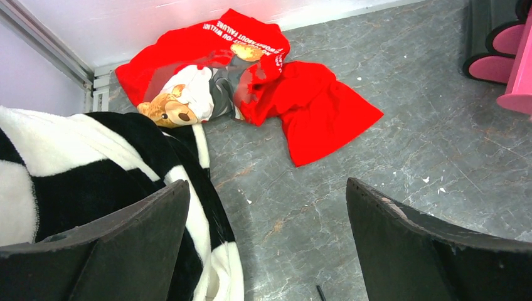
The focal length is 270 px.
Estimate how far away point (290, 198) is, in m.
0.41
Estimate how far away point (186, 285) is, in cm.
22.0
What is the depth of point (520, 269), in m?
0.05
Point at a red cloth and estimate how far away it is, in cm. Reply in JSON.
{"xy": [294, 91], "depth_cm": 43.3}
